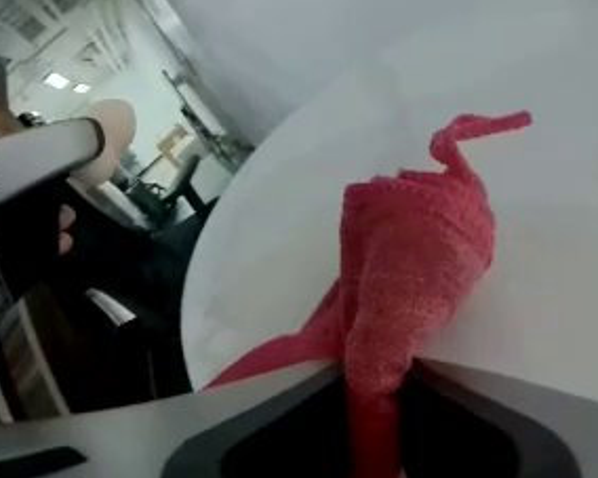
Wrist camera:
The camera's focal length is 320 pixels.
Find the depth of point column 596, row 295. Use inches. 3.3 in
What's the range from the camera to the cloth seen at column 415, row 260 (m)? 0.096 m
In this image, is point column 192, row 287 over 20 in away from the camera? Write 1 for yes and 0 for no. 0
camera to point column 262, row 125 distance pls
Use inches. 83.4 in
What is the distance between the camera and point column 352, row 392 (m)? 0.094 m
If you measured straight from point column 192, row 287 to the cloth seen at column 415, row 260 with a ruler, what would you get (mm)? 208 mm
